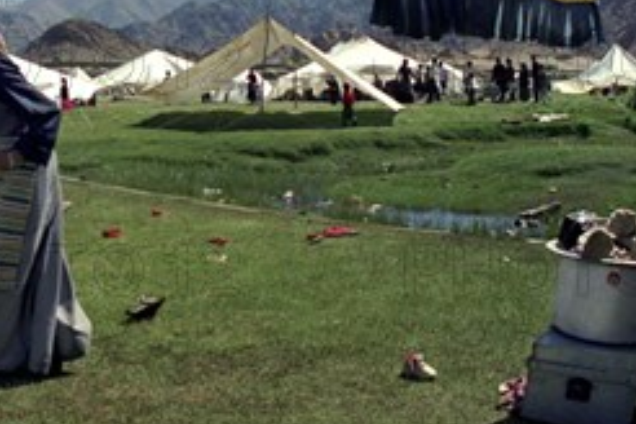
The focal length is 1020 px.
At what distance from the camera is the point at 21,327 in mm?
5849

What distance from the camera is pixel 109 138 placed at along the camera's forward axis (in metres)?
23.9

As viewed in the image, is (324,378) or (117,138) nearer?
(324,378)

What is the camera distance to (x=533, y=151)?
765 inches

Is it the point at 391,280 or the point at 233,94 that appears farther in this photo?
the point at 233,94

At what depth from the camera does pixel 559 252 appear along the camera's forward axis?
521cm

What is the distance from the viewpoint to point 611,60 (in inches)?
2073

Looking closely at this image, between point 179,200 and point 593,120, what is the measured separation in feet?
51.0

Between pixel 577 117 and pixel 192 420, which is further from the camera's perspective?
pixel 577 117

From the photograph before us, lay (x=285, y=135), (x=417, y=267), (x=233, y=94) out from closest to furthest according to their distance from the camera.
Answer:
(x=417, y=267) < (x=285, y=135) < (x=233, y=94)

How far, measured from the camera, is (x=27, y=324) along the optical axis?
585cm

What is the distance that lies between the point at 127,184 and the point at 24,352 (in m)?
10.9

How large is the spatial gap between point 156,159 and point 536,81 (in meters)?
21.7

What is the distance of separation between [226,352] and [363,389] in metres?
1.04

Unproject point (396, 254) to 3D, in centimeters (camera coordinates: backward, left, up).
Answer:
(-928, -66, -36)

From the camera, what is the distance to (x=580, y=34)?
9723 millimetres

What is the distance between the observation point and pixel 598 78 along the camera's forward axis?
49676mm

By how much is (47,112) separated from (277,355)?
2.08m

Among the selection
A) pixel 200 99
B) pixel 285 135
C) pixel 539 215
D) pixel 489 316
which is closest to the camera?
pixel 489 316

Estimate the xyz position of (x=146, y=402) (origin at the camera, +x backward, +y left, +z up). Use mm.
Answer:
(-5557, 933, -1029)

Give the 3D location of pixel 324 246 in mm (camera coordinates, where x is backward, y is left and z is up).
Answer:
(-9735, -41, -318)

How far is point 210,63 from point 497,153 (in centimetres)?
1714

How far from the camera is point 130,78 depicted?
53.7m
